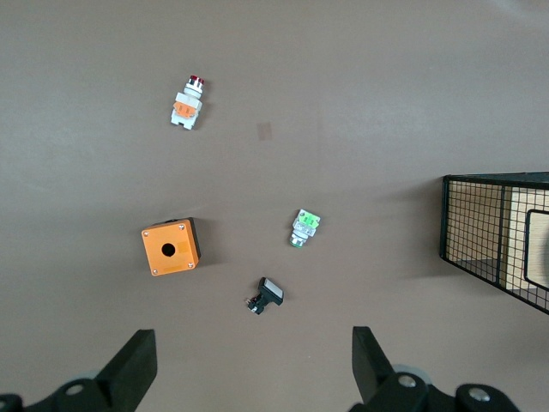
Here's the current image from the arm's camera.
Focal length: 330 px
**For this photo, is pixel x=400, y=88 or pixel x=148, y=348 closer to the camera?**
pixel x=148, y=348

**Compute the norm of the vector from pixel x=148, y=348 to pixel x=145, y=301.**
50.9 centimetres

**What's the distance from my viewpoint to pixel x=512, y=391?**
67.8 centimetres

